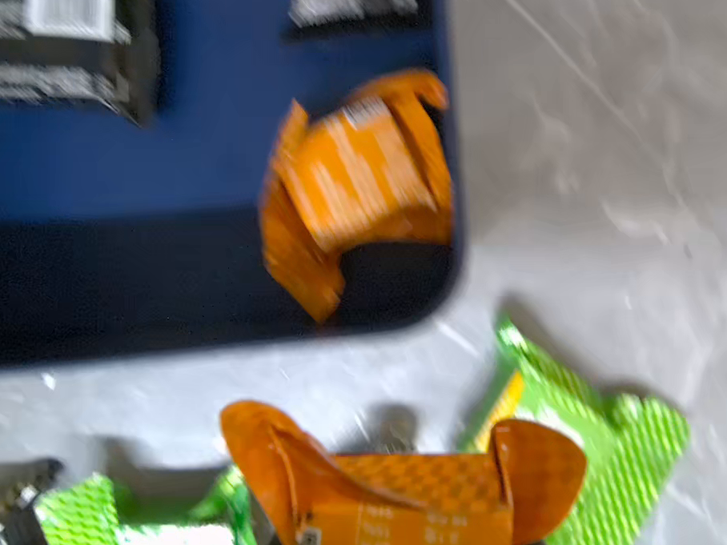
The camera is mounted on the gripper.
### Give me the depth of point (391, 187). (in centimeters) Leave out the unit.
17.5

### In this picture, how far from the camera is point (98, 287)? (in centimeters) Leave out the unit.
21.0

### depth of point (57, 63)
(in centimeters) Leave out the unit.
18.8

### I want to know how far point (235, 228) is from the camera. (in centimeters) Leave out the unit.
20.3

